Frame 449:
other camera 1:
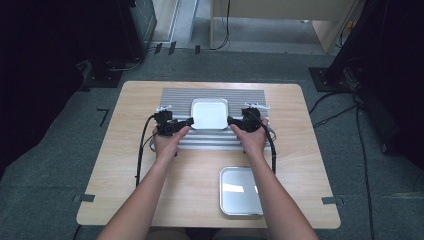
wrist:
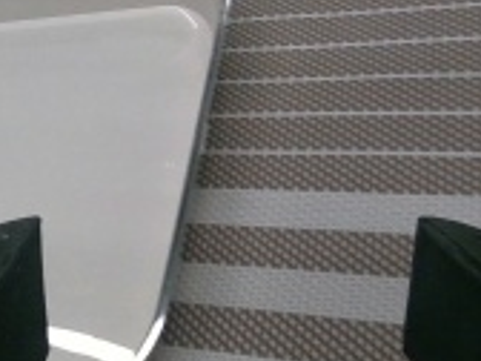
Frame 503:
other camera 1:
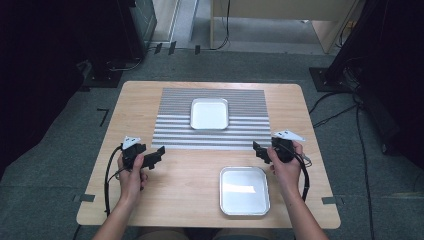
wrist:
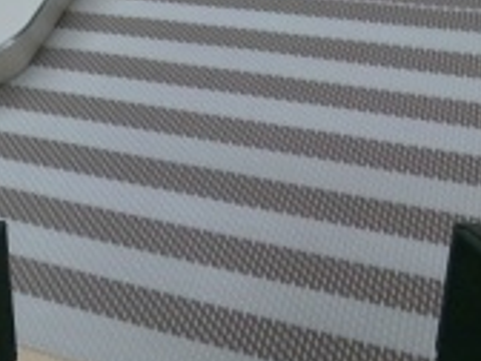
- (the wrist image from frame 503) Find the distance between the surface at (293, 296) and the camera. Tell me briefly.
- It's roughly 16.7 centimeters from the lens.
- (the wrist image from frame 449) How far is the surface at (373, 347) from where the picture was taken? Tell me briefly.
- About 13.9 centimeters from the camera.
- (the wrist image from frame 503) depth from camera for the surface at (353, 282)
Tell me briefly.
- The camera is 16.9 centimeters from the surface at (353, 282).
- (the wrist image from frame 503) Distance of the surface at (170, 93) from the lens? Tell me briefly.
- It's 22.0 centimeters away.
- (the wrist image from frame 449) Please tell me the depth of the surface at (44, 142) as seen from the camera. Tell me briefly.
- It's roughly 19.5 centimeters from the lens.
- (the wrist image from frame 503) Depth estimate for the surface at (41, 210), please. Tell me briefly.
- That's 19.1 centimeters.
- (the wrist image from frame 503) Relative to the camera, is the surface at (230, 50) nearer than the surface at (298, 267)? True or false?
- false
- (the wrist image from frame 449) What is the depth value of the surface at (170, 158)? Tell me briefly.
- Roughly 17.9 centimeters from the viewpoint.
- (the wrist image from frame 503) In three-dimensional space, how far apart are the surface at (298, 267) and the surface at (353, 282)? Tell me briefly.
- roughly 1.5 centimeters
